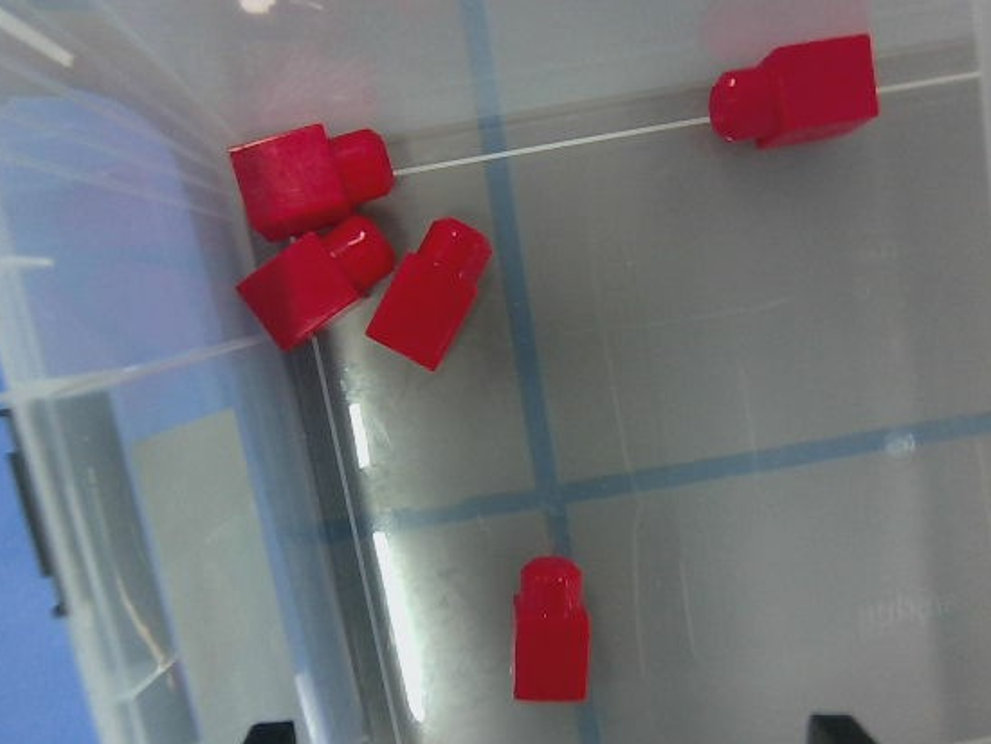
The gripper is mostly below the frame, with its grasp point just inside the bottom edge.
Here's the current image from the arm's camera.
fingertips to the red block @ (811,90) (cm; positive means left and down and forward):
-11.2, -17.0, 17.9
